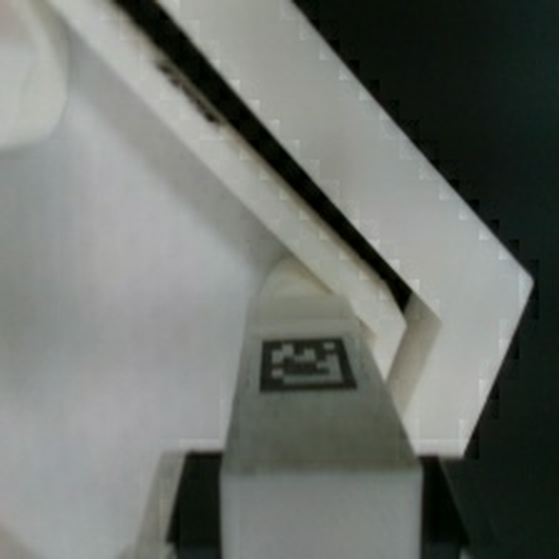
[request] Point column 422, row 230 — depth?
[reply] 12.2 cm
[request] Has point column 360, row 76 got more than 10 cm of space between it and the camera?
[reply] yes
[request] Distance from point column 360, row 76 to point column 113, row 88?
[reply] 8.9 cm
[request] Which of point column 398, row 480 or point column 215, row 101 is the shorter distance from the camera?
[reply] point column 398, row 480
